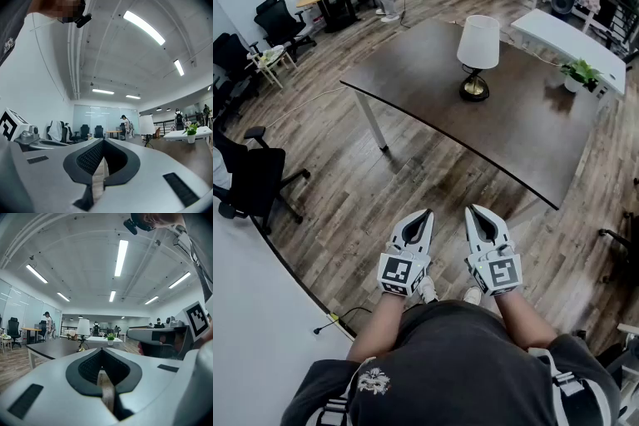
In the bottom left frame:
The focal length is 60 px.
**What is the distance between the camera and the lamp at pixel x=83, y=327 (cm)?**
About 69 centimeters.

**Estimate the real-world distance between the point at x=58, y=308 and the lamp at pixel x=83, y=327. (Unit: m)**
About 5.41 meters.

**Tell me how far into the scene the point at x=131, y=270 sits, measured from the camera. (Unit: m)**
About 2.57 meters.

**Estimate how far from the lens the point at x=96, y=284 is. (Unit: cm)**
About 376 centimeters.

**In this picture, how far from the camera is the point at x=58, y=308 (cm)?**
About 440 centimeters.

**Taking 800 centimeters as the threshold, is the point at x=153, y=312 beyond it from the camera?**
No.

